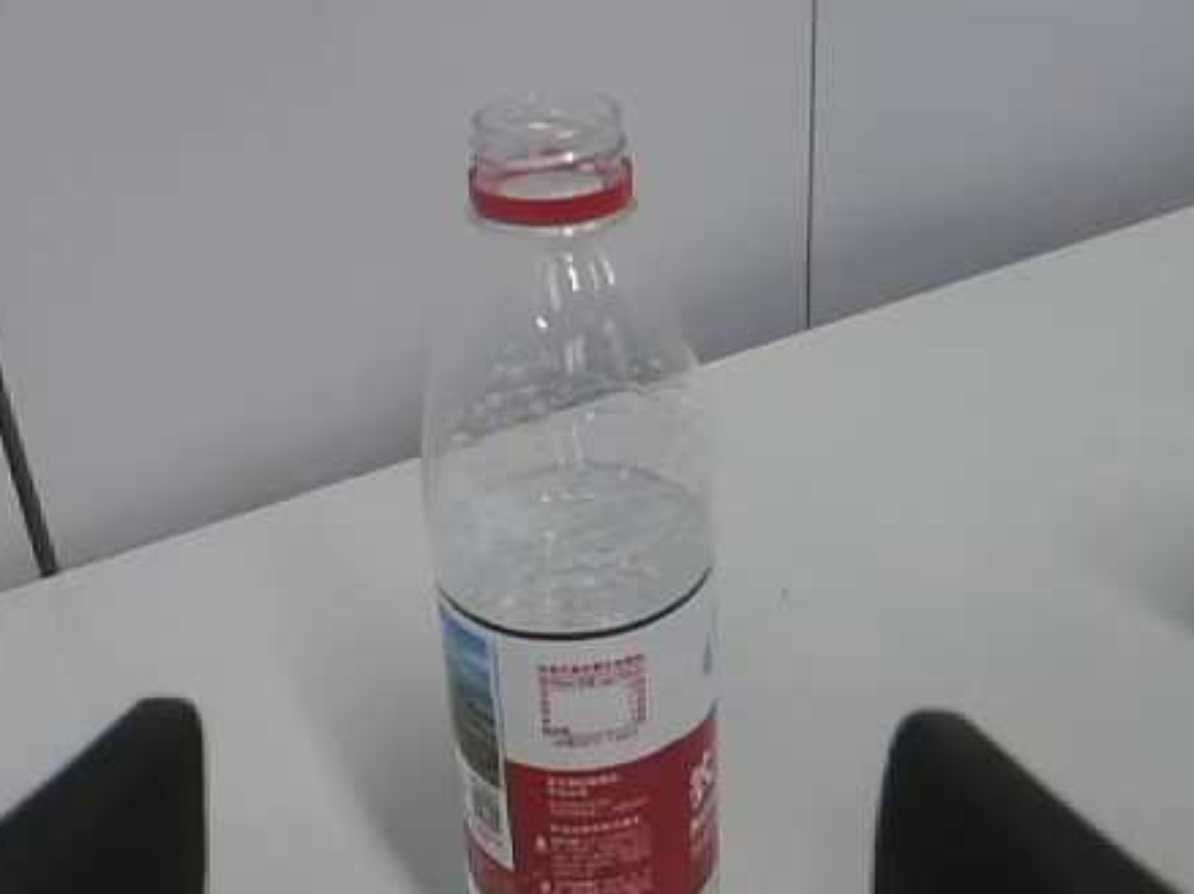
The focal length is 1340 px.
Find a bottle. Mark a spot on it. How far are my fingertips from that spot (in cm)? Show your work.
Where the fingertips would meet: pixel (553, 766), depth ≈ 12.0 cm
Bottle: pixel (568, 456), depth ≈ 25.0 cm
Ahead = object depth − fingertip depth = 25.0 − 12.0 = 13.0 cm
Right of the fingertips ≈ 0.5 cm
Down from the fingertips ≈ -2.4 cm
Total distance = √(ahead² + right² + down²) = √(13.0² + 0.5² + (-2.4)²) = 13.2 cm
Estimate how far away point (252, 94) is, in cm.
51.8
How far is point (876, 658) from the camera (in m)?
0.429
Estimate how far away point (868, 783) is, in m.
0.382
